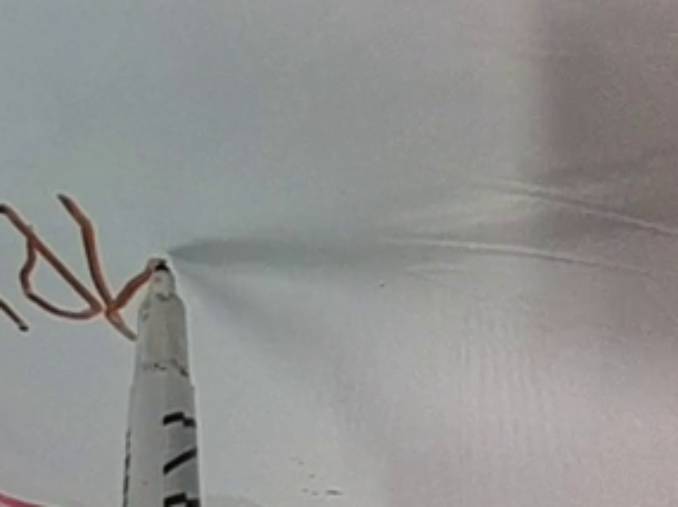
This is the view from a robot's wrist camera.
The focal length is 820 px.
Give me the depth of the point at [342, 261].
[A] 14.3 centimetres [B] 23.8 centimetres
[A]
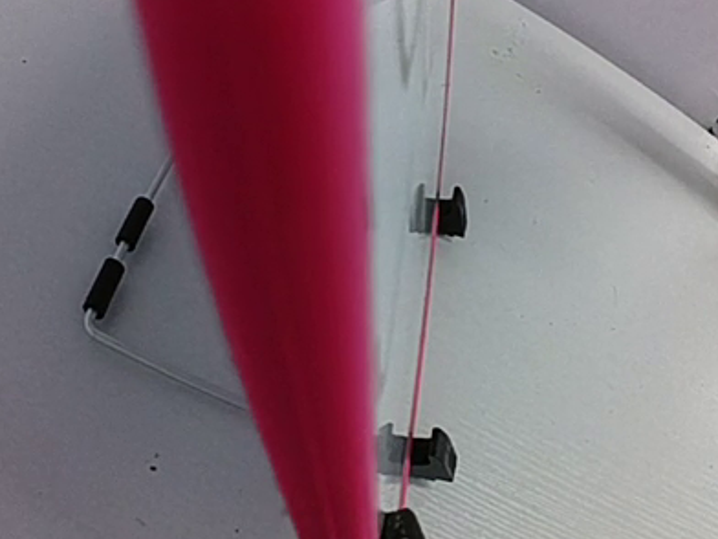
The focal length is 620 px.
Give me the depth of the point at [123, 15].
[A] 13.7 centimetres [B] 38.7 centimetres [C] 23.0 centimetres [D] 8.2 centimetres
[B]
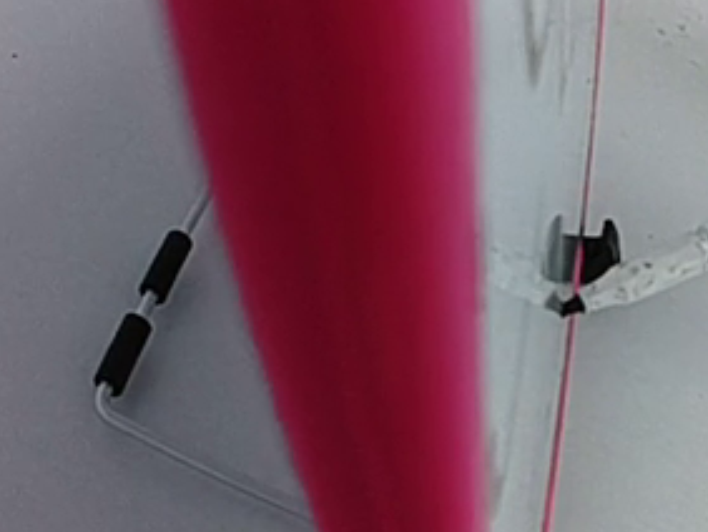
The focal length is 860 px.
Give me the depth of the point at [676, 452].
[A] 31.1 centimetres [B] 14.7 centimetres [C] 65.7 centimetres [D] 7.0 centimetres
[A]
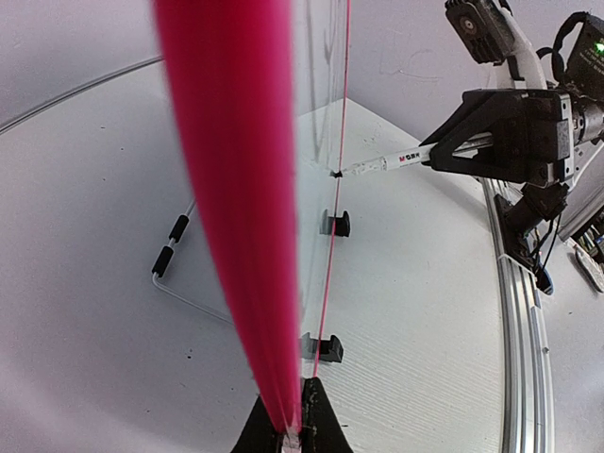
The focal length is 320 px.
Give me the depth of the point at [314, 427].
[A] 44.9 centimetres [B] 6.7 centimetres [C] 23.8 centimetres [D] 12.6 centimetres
[B]
